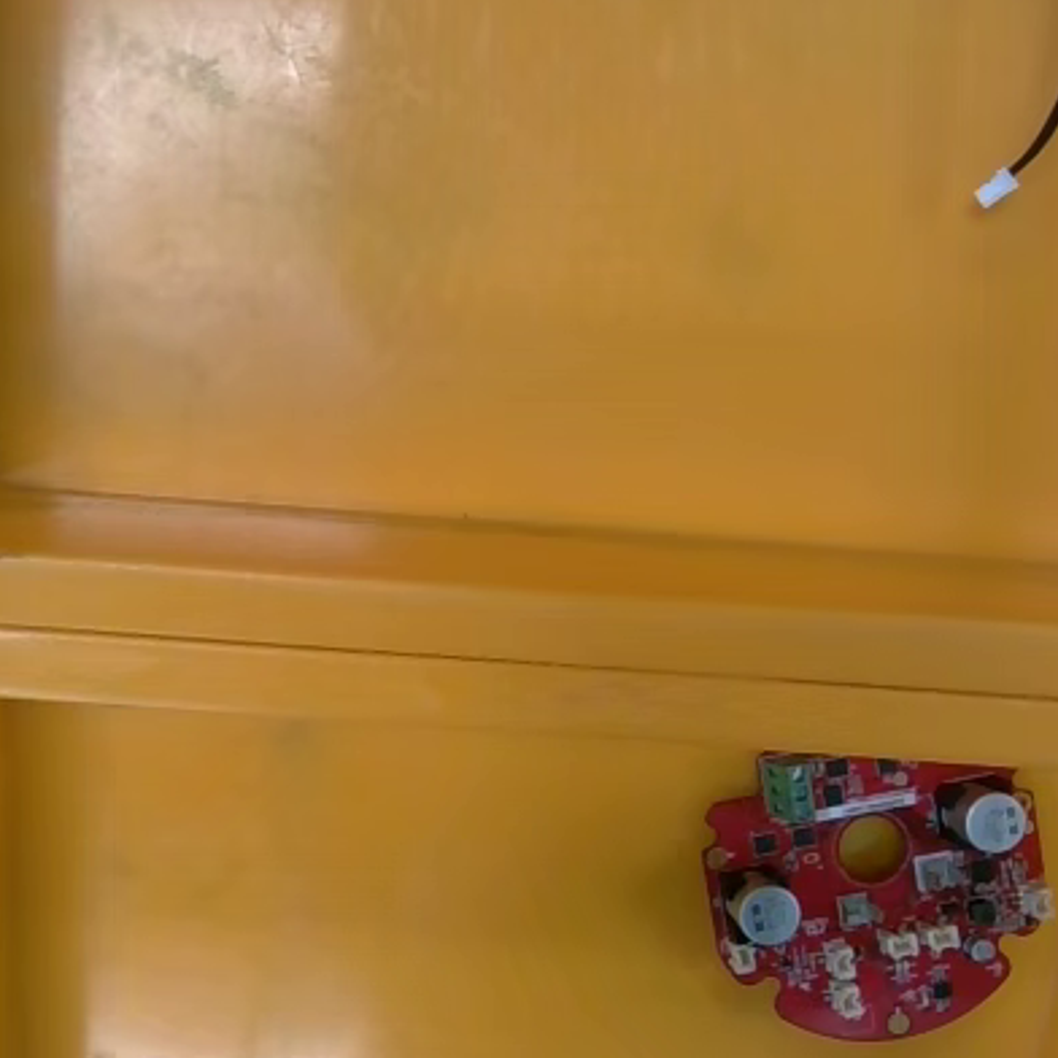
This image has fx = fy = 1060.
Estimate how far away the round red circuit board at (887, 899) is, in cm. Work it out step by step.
True size ≈ 9.3 cm
Endpoints: (709, 893), (1052, 906)
Apparent size = √((1052 - 709)² + (906 - 893)²) = 343 px
Depth = focal length · true size / apparent size = 1060 · 9.3 / 343 = 28.7 cm
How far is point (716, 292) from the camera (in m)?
0.261
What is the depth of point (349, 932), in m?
0.300
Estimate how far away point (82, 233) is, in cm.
25.7
